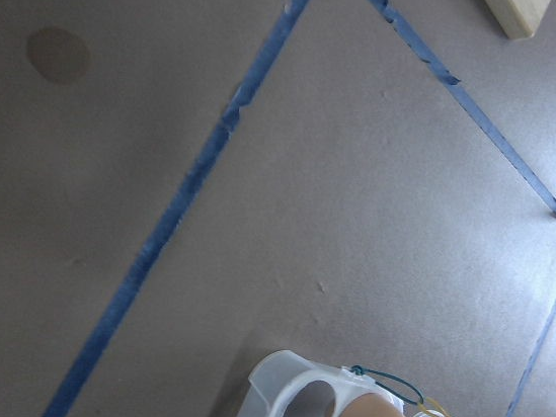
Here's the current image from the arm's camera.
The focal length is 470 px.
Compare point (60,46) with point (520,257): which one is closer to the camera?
point (60,46)

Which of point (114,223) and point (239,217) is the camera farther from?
point (239,217)

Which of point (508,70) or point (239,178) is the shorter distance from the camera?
point (239,178)

